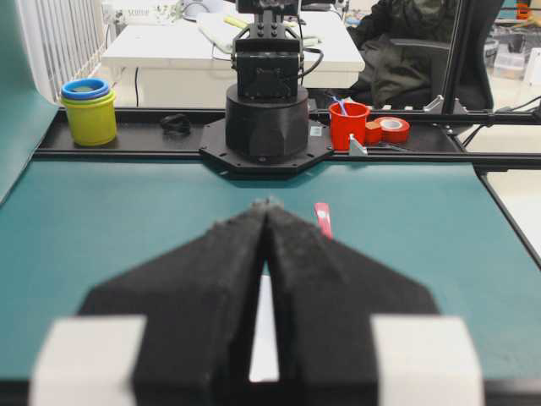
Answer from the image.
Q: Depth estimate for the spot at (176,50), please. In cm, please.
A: 132.5
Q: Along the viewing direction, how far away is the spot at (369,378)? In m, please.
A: 0.054
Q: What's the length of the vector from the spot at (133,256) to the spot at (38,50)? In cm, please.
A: 46.5
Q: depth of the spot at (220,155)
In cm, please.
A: 73.1
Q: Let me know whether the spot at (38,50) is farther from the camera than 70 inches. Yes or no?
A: no
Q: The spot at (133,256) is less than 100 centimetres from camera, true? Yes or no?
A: yes
